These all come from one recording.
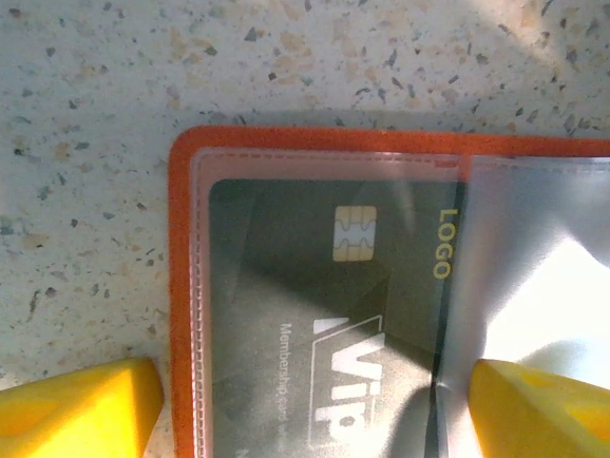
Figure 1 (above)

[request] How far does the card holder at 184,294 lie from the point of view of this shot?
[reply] About 86 millimetres
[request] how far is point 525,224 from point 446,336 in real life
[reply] About 30 millimetres
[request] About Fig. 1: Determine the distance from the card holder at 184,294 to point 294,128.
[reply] About 41 millimetres
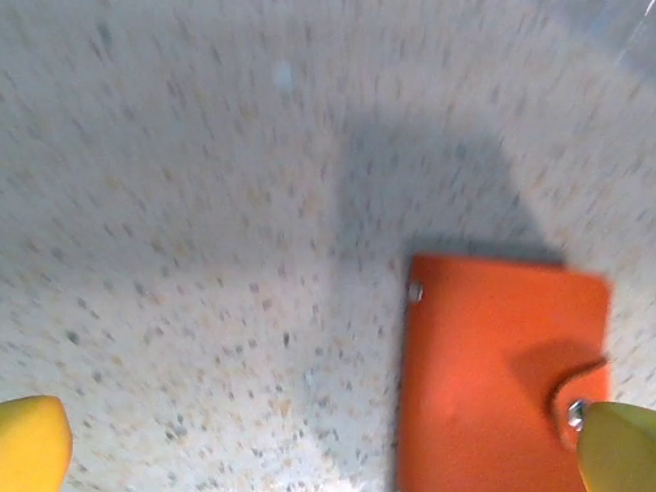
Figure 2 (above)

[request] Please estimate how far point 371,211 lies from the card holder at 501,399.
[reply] About 82 millimetres
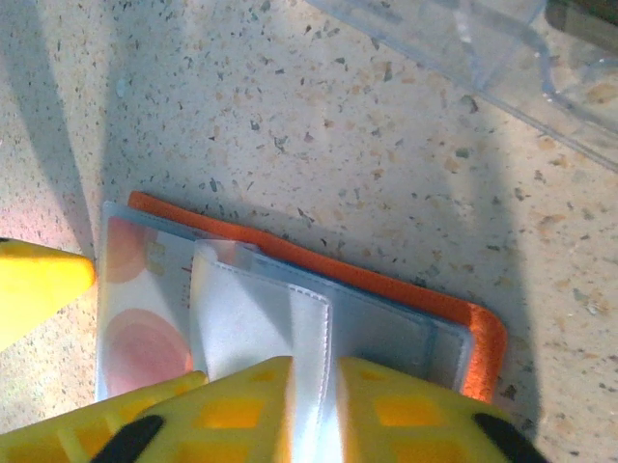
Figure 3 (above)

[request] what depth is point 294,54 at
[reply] About 108 millimetres
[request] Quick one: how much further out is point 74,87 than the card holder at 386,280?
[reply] About 89 millimetres
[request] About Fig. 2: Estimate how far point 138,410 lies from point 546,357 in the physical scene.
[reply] About 146 millimetres
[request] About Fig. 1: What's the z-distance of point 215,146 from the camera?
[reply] About 81 millimetres
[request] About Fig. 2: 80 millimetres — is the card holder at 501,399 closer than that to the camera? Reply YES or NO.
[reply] NO
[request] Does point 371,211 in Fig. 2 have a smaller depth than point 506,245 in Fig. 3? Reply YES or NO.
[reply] NO
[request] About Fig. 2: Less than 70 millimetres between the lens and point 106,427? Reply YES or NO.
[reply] NO
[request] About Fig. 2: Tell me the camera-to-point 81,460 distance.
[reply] About 174 millimetres
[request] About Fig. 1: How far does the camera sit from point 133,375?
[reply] About 83 millimetres
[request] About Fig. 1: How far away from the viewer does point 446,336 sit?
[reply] About 94 millimetres
